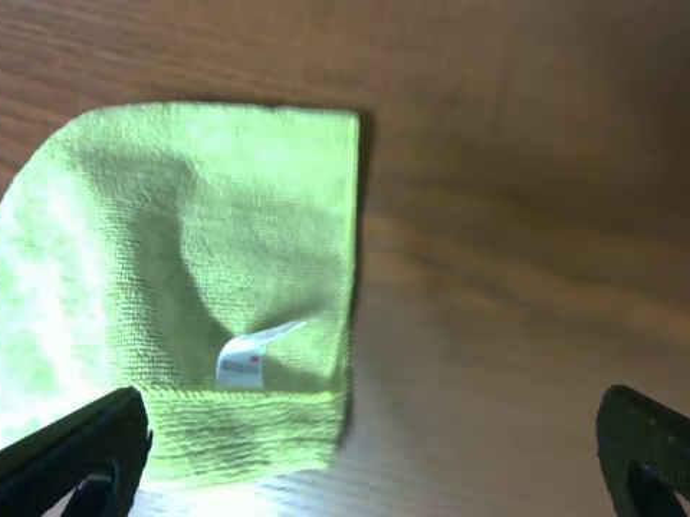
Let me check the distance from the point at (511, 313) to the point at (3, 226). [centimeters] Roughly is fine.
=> Straight line: 24 centimeters.
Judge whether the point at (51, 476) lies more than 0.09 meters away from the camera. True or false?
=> false
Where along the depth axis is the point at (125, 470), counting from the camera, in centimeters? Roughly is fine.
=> It's roughly 9 centimeters from the lens.
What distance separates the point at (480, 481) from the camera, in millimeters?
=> It's 200 millimeters away.
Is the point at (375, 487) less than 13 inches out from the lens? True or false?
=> true
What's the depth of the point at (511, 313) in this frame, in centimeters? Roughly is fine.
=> About 21 centimeters.
